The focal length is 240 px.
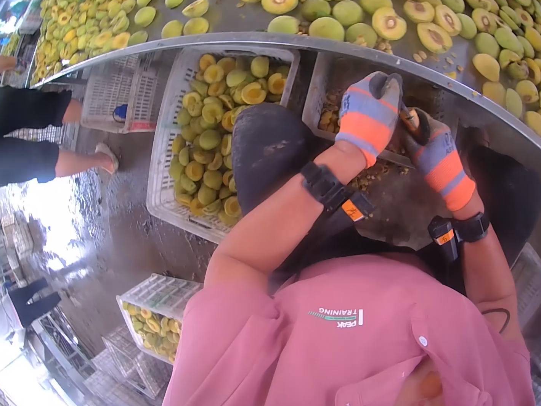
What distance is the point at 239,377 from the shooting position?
0.14m

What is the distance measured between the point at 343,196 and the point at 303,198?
5.0 centimetres

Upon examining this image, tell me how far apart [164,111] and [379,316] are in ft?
2.28

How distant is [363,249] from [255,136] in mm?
247

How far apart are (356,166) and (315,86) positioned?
0.30 m

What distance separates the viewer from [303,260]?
1.115 feet

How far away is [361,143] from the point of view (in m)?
0.25

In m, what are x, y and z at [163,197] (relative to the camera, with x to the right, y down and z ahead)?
(-0.359, -0.023, 0.730)

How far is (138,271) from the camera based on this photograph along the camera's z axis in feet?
3.92

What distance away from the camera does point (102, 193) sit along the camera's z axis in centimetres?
114.9

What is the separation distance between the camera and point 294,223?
292mm

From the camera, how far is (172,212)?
2.308ft

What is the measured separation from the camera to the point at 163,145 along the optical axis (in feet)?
2.15

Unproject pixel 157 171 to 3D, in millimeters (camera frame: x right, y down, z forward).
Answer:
(-351, -101, 667)

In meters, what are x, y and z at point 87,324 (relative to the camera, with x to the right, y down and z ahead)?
(-2.023, 1.280, 1.712)

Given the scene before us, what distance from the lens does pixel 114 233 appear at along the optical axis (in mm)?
1192
